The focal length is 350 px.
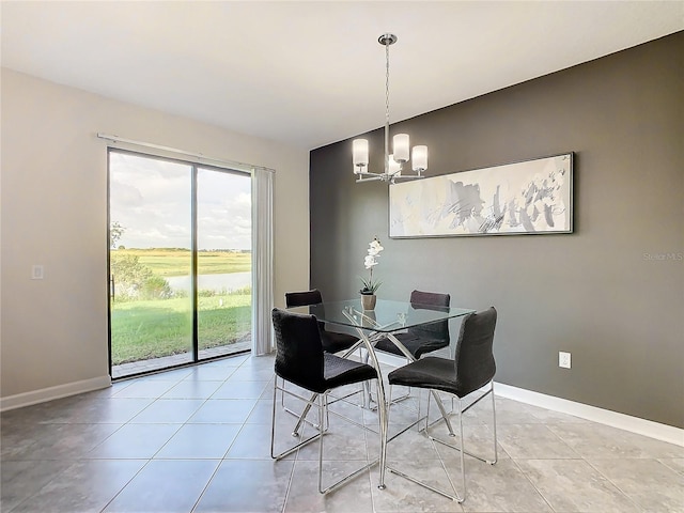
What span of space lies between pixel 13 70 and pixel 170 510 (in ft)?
11.3

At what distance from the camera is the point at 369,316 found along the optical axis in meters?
2.42

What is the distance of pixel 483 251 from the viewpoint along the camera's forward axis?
3.23 m

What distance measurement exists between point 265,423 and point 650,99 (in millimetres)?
3536

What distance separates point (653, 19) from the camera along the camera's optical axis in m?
2.16

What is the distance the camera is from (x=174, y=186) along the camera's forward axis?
12.6 feet

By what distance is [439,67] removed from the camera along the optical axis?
8.91ft

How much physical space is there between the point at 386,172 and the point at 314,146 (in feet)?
8.32

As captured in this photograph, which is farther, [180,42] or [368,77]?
[368,77]

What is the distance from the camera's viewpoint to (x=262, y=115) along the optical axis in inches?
145

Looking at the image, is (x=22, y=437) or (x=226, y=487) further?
(x=22, y=437)

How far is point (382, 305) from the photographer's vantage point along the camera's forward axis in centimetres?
296

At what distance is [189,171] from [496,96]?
3.24 meters

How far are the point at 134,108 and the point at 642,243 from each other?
14.6ft

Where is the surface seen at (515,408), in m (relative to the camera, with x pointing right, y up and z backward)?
(1.41, -1.23, -2.83)

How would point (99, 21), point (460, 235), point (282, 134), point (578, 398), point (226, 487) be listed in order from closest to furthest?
point (226, 487), point (99, 21), point (578, 398), point (460, 235), point (282, 134)

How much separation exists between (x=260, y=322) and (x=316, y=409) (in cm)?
175

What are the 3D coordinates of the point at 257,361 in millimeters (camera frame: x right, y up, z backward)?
(-983, -1218, -4035)

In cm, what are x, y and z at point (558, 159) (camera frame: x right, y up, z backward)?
(171, 76, -275)

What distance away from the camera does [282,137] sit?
173 inches

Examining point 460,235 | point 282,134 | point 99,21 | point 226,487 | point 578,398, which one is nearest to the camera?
point 226,487

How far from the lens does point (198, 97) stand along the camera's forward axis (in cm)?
325

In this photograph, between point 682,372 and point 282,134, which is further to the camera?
point 282,134
